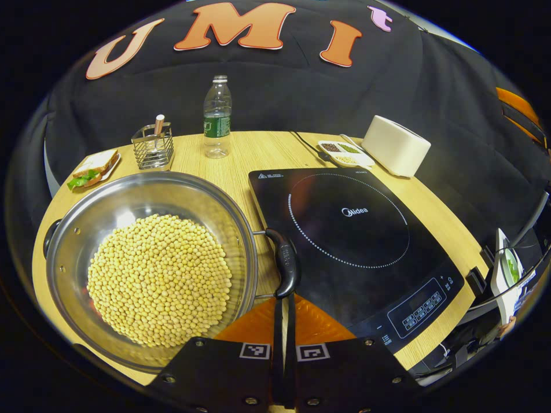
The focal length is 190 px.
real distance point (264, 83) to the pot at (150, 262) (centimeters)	68.4
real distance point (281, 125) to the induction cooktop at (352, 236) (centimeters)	61.2
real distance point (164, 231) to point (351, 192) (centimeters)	29.4
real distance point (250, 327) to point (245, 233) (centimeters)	10.4
